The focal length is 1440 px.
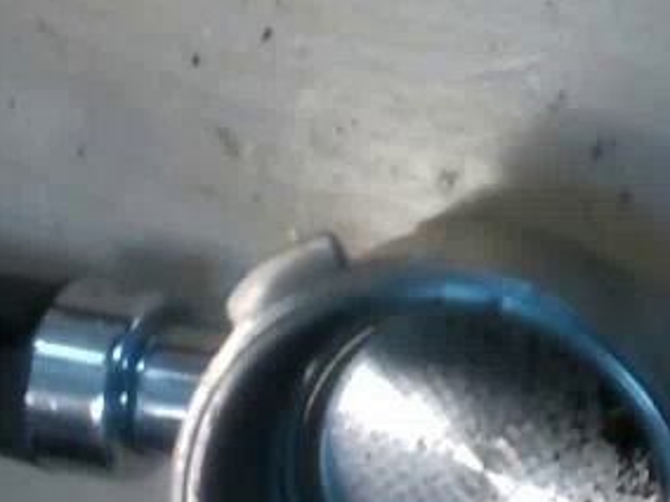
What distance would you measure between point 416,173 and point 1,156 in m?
0.064

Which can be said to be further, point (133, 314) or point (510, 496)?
point (133, 314)

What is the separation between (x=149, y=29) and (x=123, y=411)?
0.052m

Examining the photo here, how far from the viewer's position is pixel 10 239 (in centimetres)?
21.7

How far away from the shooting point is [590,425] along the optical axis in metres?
0.162

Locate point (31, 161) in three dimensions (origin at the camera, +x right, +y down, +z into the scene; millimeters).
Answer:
(-43, -13, 212)

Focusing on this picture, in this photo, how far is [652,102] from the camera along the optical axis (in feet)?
0.563

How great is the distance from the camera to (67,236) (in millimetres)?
212

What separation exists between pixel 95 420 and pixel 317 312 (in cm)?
4.7

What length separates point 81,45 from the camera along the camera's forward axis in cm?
20.5

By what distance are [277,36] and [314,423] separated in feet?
0.173

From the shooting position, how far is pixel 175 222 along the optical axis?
0.669 feet

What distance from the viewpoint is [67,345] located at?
18.7 cm

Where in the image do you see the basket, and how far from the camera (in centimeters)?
[437, 496], 16.9 centimeters

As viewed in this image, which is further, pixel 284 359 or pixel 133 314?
pixel 133 314

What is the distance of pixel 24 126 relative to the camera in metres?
0.211

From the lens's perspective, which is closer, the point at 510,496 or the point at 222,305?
the point at 510,496

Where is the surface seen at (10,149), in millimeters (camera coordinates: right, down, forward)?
(-46, -14, 213)
